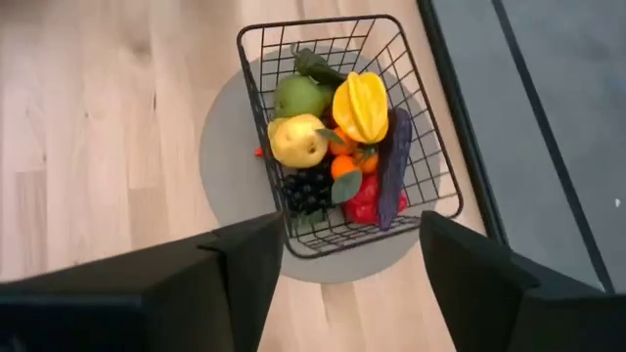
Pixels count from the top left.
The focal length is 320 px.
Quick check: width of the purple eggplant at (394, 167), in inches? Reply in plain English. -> The width of the purple eggplant at (394, 167) is 1.3 in.
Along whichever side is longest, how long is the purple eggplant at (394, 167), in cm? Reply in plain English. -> The object referred to as the purple eggplant at (394, 167) is roughly 16.3 cm long.
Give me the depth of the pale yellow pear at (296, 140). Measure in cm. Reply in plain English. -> The depth of the pale yellow pear at (296, 140) is 38.6 cm.
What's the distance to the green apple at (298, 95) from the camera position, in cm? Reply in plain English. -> The distance between the lens and the green apple at (298, 95) is 42.6 cm.
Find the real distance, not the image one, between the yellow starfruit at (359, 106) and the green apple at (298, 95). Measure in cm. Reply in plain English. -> A straight line from the yellow starfruit at (359, 106) to the green apple at (298, 95) would be 8.8 cm long.
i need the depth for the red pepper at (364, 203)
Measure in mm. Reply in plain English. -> The red pepper at (364, 203) appears at a camera distance of 422 mm.
